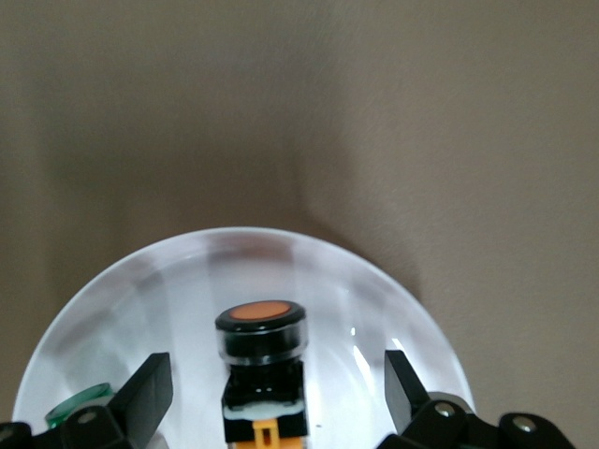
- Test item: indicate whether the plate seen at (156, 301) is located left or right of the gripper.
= left
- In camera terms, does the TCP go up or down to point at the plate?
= up
